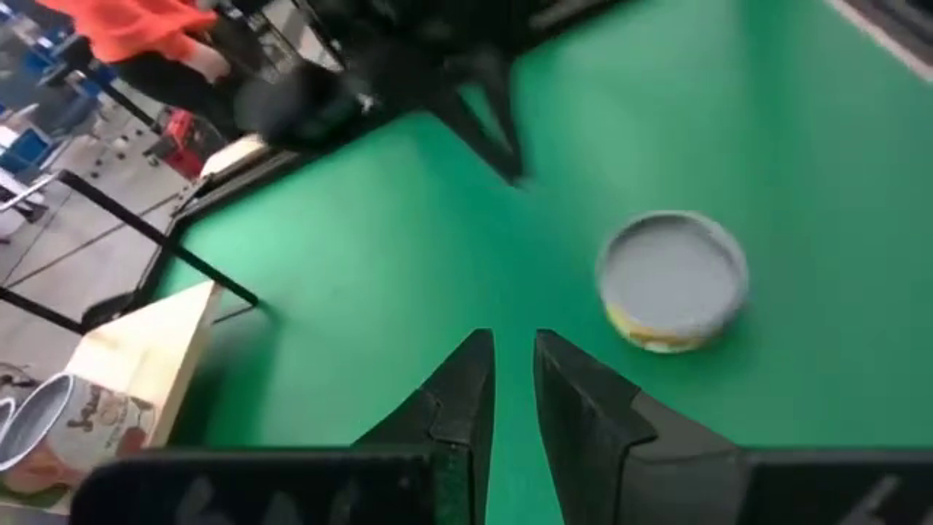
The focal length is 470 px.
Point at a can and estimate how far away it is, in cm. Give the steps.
Location: (672, 269)
Endpoints: (621, 229), (720, 328)
Apparent size = √((720 − 621)² + (328 − 229)²) = 140 px
Actual size ≈ 6.7 cm
Distance from the camera = focal length × actual size / apparent size = 470 × 6.7 / 140 = 22.5 cm
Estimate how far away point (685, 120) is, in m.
0.316
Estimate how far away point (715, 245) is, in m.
0.225
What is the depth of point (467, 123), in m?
0.204
